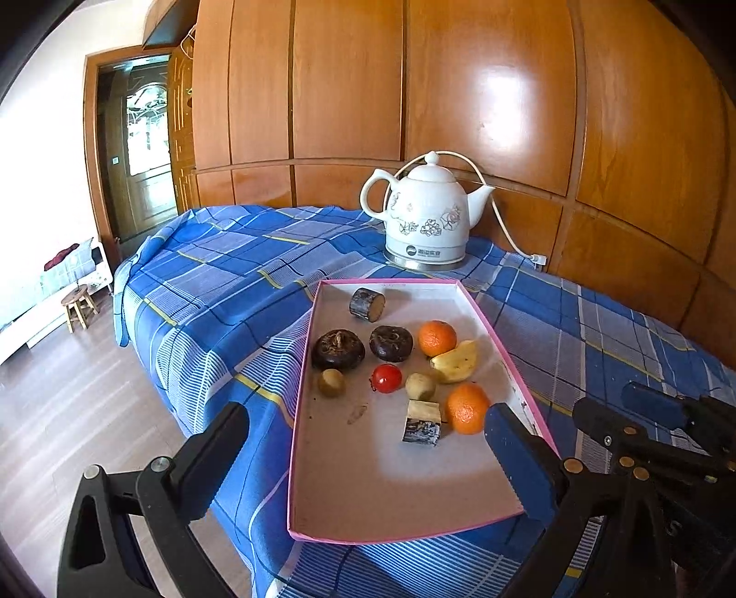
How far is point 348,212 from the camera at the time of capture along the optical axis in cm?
72.0

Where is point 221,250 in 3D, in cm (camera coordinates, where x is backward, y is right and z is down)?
(-55.1, -31.8, -15.4)

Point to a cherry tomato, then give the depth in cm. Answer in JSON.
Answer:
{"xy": [387, 377], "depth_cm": 23.3}

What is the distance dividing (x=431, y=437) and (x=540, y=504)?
0.417 feet

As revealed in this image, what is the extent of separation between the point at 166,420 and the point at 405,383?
0.937m

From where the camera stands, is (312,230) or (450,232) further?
(312,230)

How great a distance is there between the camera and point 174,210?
128.52 inches

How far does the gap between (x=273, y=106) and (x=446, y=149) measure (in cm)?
58.9

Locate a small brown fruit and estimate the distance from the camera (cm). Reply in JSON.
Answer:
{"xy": [420, 385], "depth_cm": 22.3}

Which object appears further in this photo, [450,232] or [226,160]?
[226,160]

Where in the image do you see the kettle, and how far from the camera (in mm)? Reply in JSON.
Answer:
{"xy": [426, 216], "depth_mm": 410}

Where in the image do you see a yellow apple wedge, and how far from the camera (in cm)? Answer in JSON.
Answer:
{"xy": [456, 361], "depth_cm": 24.1}

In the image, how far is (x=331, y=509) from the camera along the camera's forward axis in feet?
0.519

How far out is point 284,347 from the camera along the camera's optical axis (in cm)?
28.2

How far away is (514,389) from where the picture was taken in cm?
22.5

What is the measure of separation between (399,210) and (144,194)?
13.974ft

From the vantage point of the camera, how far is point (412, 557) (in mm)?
132

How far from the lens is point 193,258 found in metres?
0.525

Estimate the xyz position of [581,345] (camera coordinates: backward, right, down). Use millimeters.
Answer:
(-307, 296, 34)

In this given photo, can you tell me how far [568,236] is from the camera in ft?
1.487

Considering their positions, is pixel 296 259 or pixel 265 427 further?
pixel 296 259
